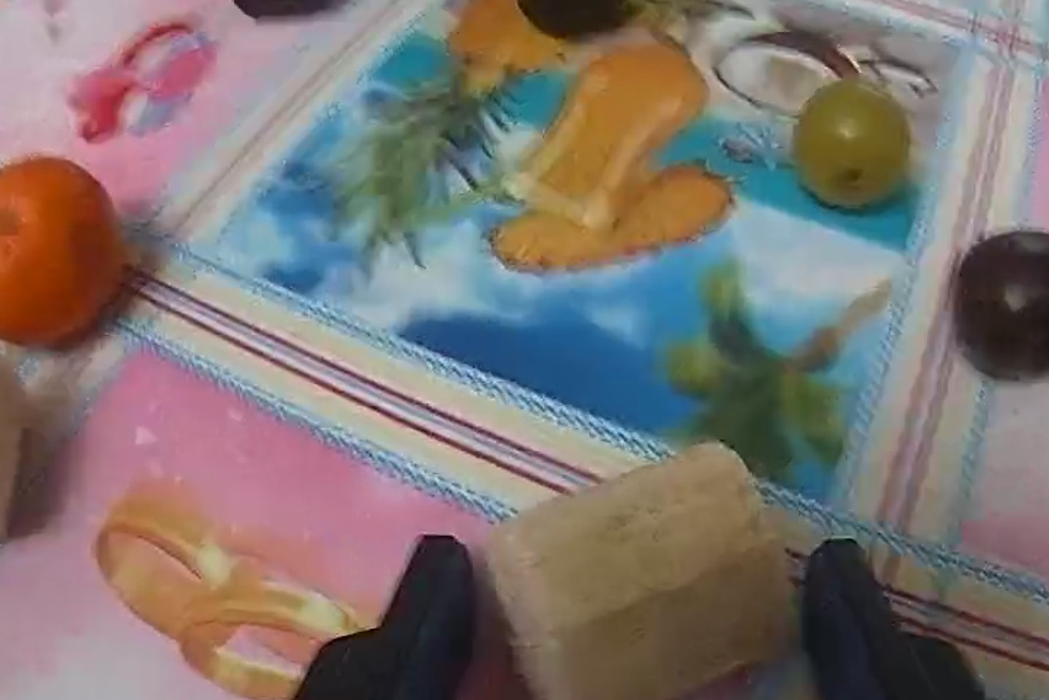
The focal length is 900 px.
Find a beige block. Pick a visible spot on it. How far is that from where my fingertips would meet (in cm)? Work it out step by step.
Where the fingertips would meet: at (636, 575), depth ~ 12.9 cm
Beige block: at (642, 610), depth ~ 9.9 cm
Ahead = object depth - fingertip depth = 9.9 - 12.9 = -3.0 cm
Right of the fingertips ~ 0.0 cm
Down from the fingertips ~ -0.4 cm
Distance = sqrt(ahead**2 + right**2 + down**2) = sqrt((-3.0)**2 + 0.0**2 + (-0.4)**2) = 3.0 cm
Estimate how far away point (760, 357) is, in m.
0.150
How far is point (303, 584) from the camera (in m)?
0.126
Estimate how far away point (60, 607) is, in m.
0.121
